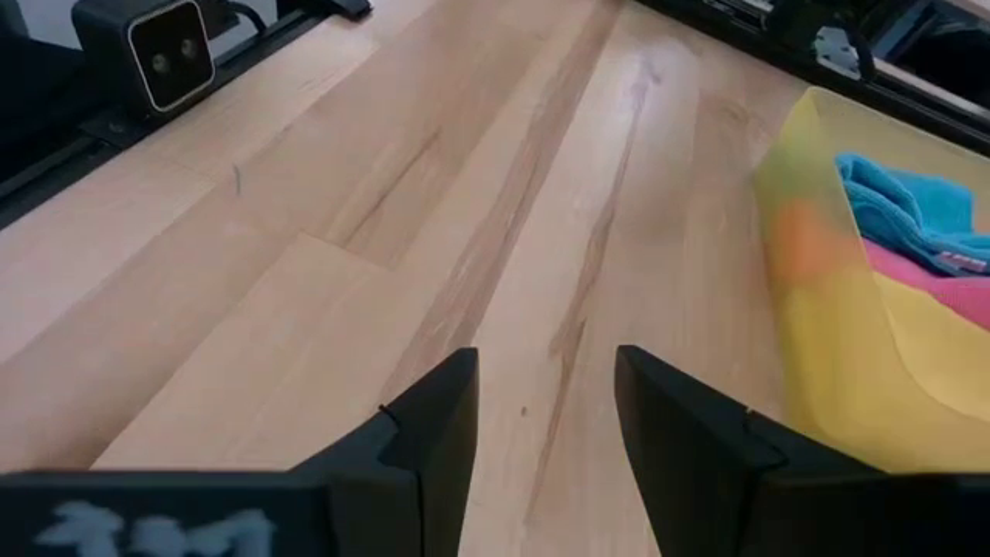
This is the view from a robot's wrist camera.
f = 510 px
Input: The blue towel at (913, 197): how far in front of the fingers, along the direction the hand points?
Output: 24.1 cm
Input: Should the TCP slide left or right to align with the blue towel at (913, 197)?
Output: Right
